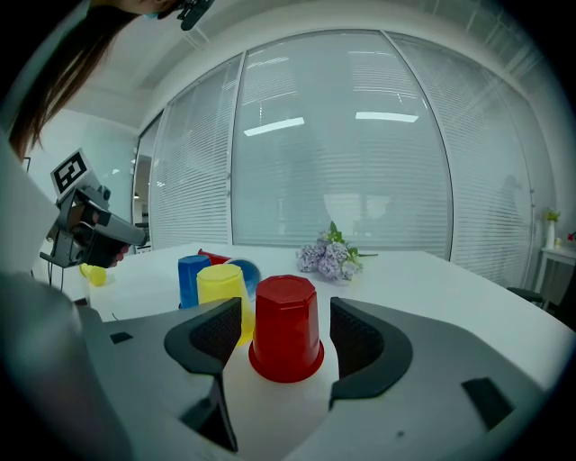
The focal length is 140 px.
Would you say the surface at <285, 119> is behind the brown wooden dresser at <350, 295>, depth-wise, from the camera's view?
No brown wooden dresser in this image.
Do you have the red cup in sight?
Yes.
